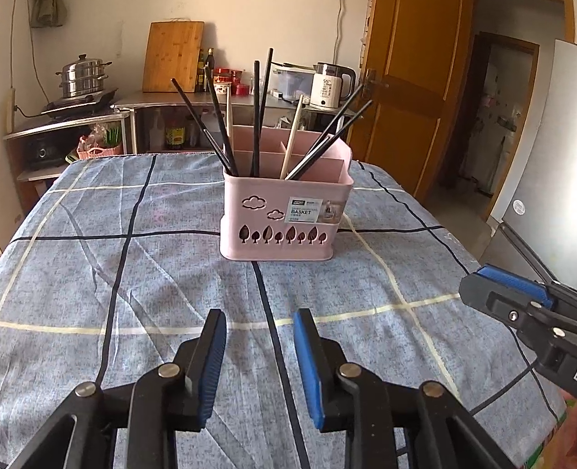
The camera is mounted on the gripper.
The pink basket at (286, 217) lies at a distance from the blue checked tablecloth at (83, 290) of about 25.0 centimeters.
Between point (153, 81) and point (60, 293), the distance is 148.6 centimeters.
The blue checked tablecloth at (83, 290) and point (153, 81) differ in depth, and the closer of them is the blue checked tablecloth at (83, 290).
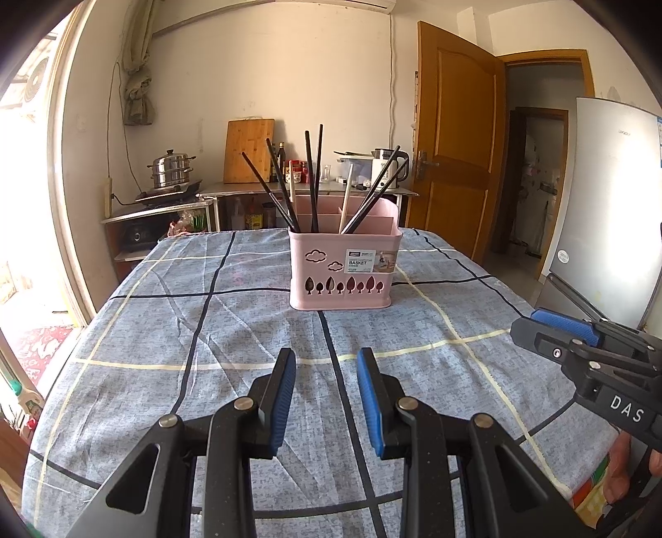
The pink utensil basket at (343, 271) lies at a distance from point (482, 287) of about 29.0 centimeters.
Between the blue checked tablecloth at (231, 330) and the wooden door at (454, 136), the distance is 169.4 centimeters.
The steamer pot at (171, 169) and point (300, 235) differ in depth, and the closer of them is point (300, 235).
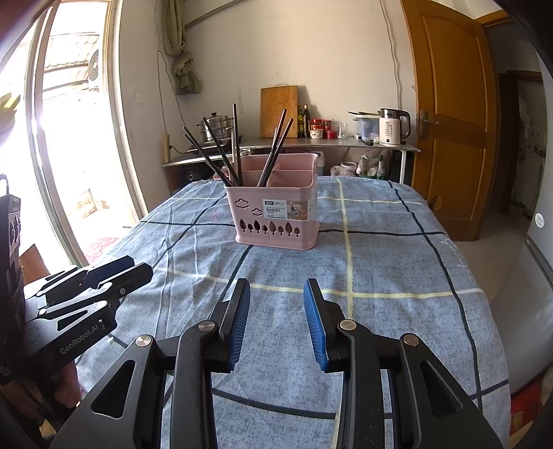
Point (337, 173) lies at a distance from point (113, 254) of about 152.4 centimeters.
Between point (257, 315) and point (224, 93), the distance is 189.1 centimeters.
Point (257, 315) and point (171, 259) differ in depth, and the closer of them is point (257, 315).
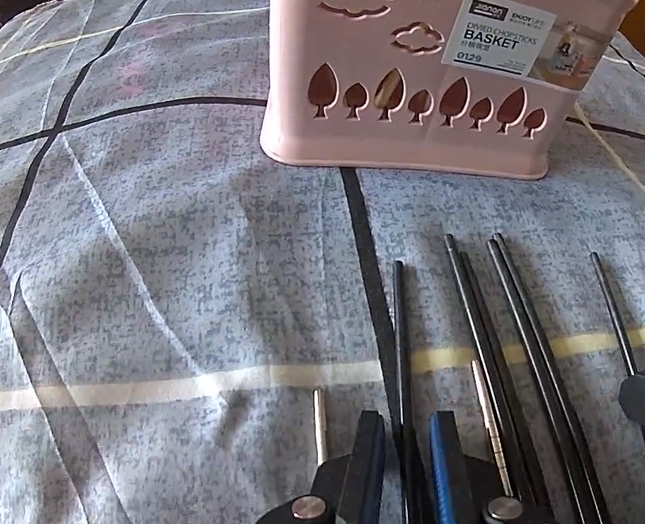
The outermost black chopstick at (616, 315) lies at a distance from the pink basket at (417, 55) of about 13.5 centimeters.
Between the tabletop at (100, 257) and point (572, 165), the distance is 23.9 centimeters.
The metal chopstick at (490, 426) and the tabletop at (100, 257) differ in depth, and the closer of them is the metal chopstick.
